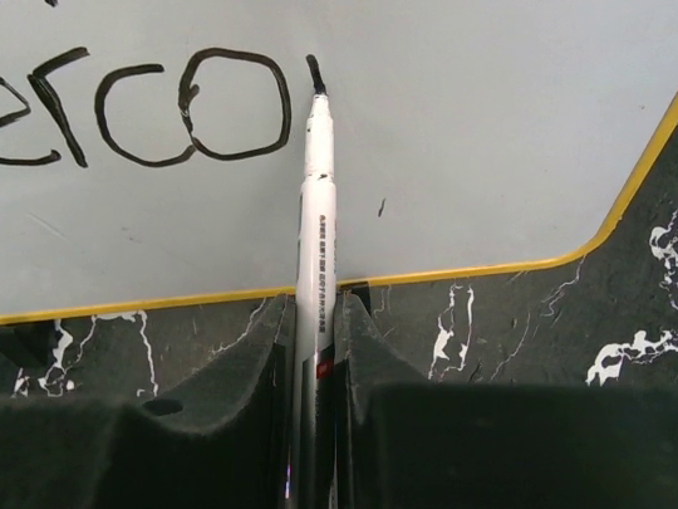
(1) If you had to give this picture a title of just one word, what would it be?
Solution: Handwriting
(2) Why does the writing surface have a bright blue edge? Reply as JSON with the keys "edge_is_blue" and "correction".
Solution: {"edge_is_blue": false, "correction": "The edge is yellow, not blue."}
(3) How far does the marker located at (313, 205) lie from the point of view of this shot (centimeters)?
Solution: 14.4 cm.
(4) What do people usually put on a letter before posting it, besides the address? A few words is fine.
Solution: A postage stamp
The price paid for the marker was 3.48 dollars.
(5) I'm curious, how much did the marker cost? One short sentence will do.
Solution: The marker cost 3.48 dollars.
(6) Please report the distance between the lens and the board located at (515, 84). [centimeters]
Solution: 16.8 cm.
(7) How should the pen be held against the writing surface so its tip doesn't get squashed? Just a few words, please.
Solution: Upright-ish, with light pressure
